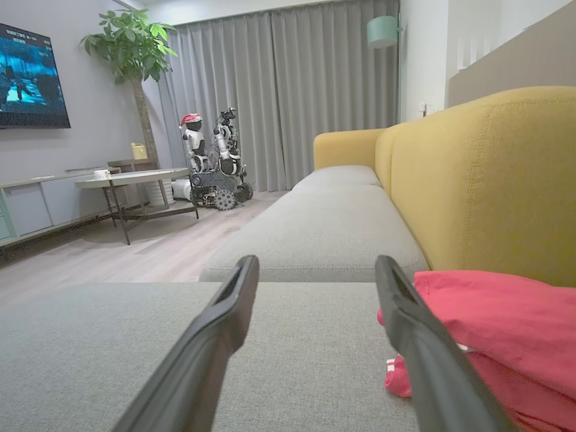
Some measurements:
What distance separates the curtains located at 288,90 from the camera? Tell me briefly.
Depth: 3.6 m.
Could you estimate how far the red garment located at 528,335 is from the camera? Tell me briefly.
Estimated at 0.2 m.
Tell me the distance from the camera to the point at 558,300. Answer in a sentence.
The depth is 0.2 m.
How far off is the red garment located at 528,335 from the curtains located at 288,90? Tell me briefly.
Best guess: 3.8 m.
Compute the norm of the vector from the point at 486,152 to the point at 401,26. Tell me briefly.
Around 3.4 m, point to point.
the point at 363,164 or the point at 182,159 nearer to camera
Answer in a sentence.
It's the point at 363,164.
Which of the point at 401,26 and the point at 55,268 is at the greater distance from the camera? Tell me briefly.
Looks like the point at 401,26.
